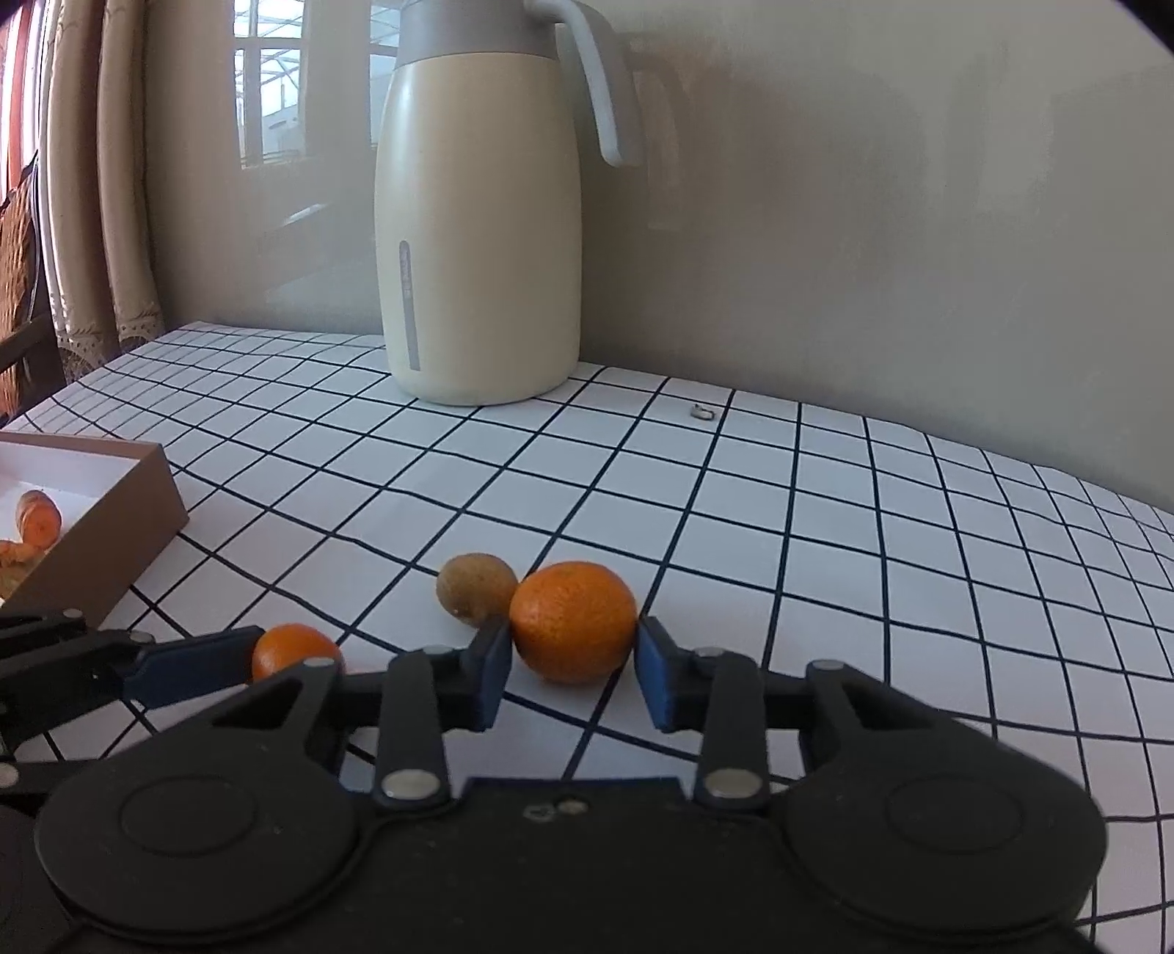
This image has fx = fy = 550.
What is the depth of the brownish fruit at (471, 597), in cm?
18.8
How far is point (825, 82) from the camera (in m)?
0.245
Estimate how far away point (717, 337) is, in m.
0.369
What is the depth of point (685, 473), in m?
0.274
